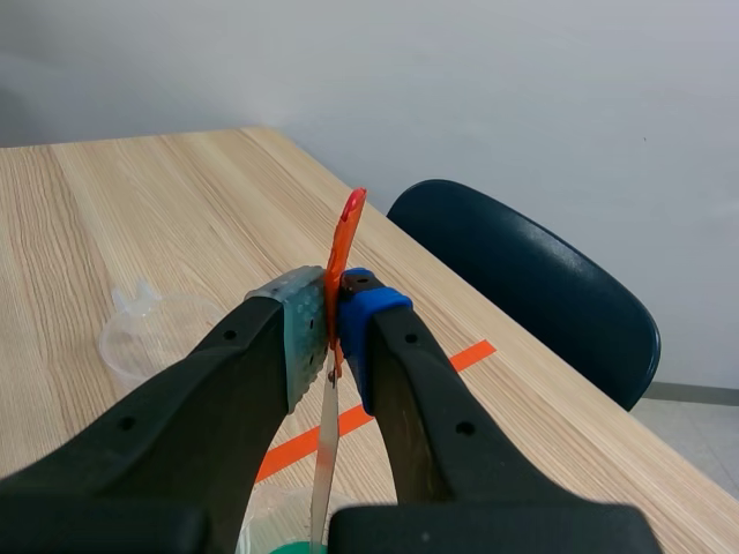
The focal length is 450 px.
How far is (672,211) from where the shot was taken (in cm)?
103.0

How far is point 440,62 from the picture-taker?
0.839 m

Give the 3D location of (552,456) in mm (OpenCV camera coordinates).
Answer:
(166, 172, 424)

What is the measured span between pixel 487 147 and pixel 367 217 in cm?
38.3

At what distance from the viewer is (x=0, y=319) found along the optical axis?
43.9 centimetres

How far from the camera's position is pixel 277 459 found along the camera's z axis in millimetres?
373

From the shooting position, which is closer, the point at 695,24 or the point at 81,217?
the point at 81,217

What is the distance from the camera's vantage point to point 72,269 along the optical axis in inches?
20.02

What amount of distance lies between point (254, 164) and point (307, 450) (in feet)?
1.768

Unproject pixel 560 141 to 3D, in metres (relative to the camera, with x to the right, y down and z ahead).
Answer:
(0.380, -0.276, 0.930)

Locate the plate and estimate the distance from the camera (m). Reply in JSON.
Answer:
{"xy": [268, 525], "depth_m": 0.335}

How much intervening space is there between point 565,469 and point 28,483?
1.475 ft

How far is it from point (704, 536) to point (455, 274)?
375 mm

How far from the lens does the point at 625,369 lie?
19.98 inches

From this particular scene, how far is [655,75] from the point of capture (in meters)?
0.848

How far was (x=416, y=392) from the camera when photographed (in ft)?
0.241

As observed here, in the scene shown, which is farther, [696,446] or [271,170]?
[696,446]

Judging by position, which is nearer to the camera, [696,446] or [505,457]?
[505,457]

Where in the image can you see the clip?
(344,247)
